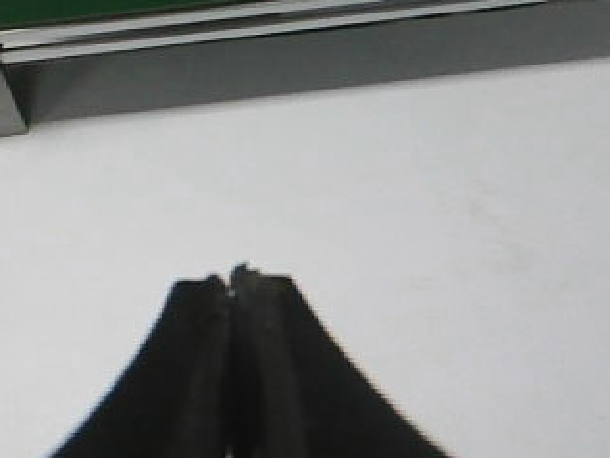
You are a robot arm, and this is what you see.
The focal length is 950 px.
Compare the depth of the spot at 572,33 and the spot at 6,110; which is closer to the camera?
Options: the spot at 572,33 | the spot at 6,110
the spot at 6,110
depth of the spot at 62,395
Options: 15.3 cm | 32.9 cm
32.9 cm
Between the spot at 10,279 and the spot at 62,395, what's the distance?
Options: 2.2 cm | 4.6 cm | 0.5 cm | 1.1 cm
4.6 cm
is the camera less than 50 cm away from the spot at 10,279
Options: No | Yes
Yes
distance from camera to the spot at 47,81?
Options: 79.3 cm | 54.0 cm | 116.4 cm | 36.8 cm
36.8 cm
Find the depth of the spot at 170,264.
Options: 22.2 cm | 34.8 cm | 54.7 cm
34.8 cm
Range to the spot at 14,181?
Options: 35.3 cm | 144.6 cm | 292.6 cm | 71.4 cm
35.3 cm
